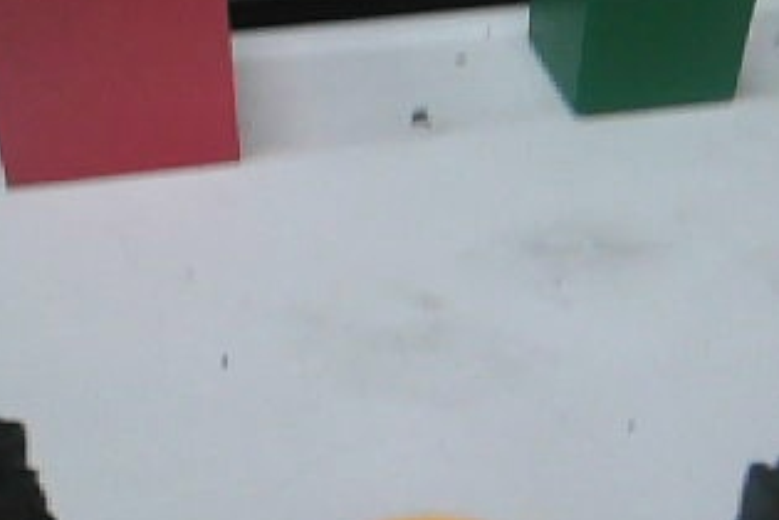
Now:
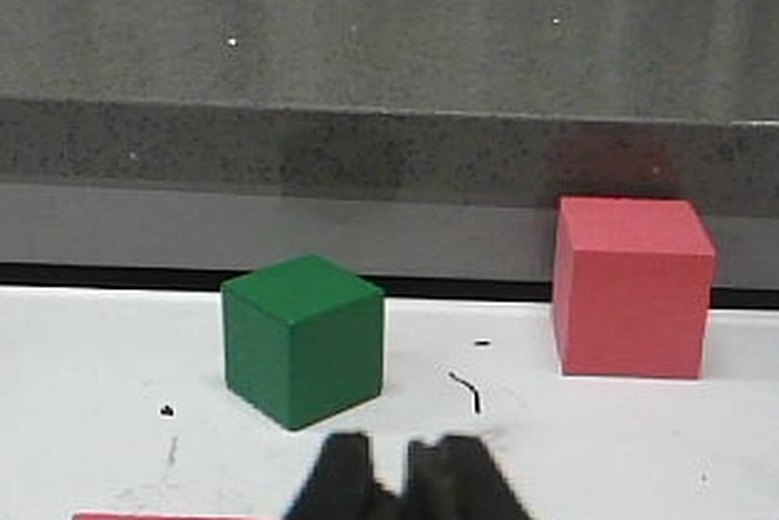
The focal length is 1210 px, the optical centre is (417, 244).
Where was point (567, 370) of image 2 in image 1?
[12, 178]
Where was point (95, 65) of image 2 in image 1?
out of view
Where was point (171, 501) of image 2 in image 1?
out of view
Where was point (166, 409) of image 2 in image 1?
out of view
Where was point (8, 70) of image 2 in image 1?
out of view
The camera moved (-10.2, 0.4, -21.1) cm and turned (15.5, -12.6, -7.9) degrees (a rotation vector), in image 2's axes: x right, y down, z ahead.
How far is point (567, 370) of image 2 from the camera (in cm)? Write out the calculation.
Match in image 1: (12, 178)
Lens distortion: small
With the camera's turn undone = (12, 178) rotated by (-15.5, 12.6, 7.9) degrees = (278, 469)
Shift in x = 278 − 567 = -289 px
Pixels from centre = 278 − 417 = -139 px
Depth = (focal length × move right − pixels from centre × move ahead) / shift = (1210 × (-10.2) − (-139) × (-21.1)) / (-289) = (-12342 − 2932.9) / (-289) = -15274.9 / (-289) = 52.9 cm
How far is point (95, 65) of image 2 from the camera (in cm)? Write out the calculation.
Match in image 1: out of view, so can't triangulate
Depth ≈ 61.0 cm
